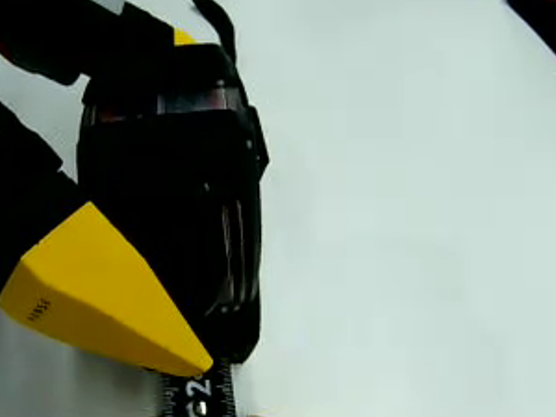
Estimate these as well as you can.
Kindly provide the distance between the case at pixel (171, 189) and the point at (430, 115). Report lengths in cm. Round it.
Estimated: 20 centimetres.

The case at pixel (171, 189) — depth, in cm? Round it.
It's roughly 9 centimetres from the lens.

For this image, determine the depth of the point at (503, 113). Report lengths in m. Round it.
Somewhere near 0.25 metres.

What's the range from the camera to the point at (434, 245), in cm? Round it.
18 centimetres or so.

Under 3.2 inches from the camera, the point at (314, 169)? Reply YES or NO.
NO.

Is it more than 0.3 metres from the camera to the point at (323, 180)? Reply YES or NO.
NO.

